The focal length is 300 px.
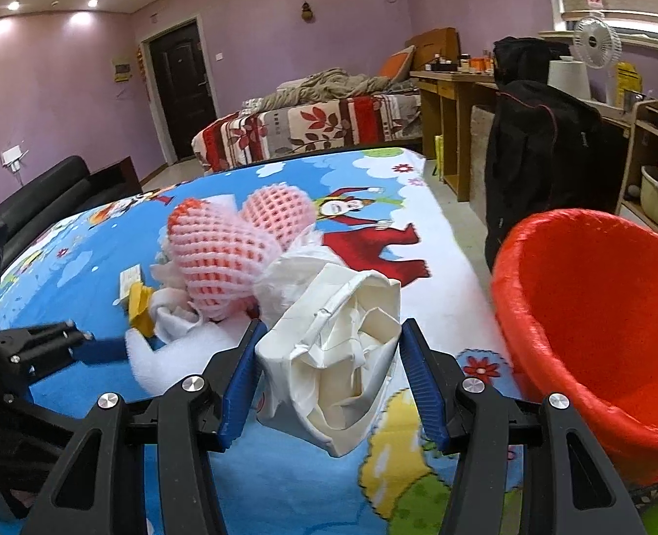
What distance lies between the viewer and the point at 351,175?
0.470 metres

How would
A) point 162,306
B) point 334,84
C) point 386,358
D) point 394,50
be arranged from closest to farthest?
point 386,358, point 162,306, point 334,84, point 394,50

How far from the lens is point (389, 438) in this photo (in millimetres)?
147

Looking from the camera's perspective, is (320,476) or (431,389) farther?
(320,476)

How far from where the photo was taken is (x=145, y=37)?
8.761ft

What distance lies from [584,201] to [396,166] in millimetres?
540

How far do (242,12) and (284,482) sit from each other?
4.229 metres

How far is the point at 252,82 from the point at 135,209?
3.465 m

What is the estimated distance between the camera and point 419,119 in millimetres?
2042

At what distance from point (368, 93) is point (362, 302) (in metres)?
2.942

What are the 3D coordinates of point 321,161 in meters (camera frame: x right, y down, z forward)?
(-0.015, -0.204, 0.558)

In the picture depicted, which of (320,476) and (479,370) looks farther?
(479,370)

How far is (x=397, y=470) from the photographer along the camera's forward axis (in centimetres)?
13.1

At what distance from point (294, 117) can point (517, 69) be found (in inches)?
67.89

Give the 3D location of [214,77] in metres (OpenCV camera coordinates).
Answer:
(-1.517, -2.450, 3.151)

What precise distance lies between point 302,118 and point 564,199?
6.488ft

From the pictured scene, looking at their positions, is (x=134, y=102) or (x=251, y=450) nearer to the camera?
(x=251, y=450)

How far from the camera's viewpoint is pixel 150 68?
299.9cm

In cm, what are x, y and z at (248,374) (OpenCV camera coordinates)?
(-2.7, 3.6, 9.3)

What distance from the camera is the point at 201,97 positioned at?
131.72 inches

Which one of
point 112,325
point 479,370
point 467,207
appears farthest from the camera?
point 467,207

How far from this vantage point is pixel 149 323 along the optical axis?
233 millimetres

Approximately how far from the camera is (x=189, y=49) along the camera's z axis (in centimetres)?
291.9
